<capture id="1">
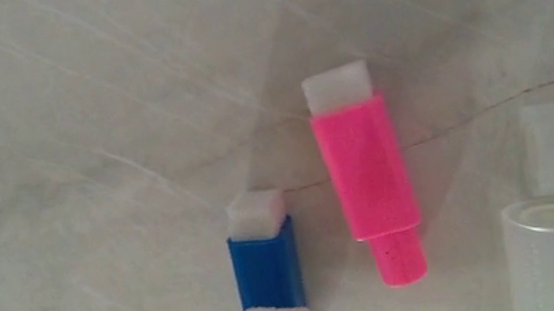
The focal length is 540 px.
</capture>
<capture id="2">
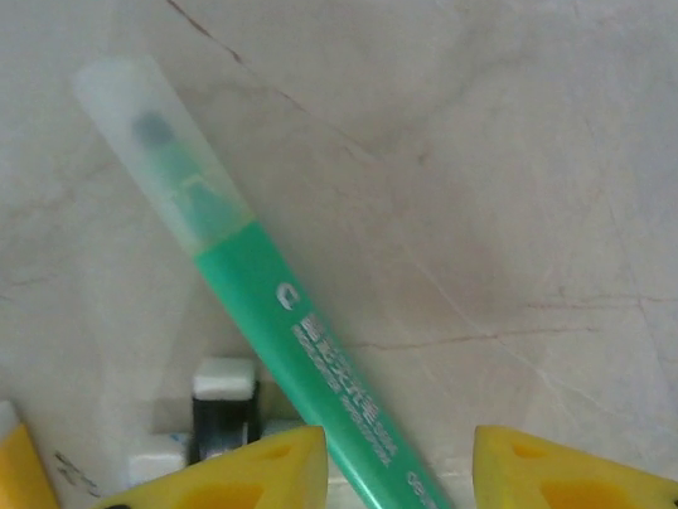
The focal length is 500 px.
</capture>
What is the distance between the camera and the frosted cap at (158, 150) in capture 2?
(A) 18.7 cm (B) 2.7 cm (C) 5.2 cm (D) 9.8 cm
(D) 9.8 cm
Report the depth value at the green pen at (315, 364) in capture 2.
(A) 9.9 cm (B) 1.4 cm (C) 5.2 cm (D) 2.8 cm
(A) 9.9 cm
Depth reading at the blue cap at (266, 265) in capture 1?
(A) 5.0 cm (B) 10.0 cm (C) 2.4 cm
(B) 10.0 cm
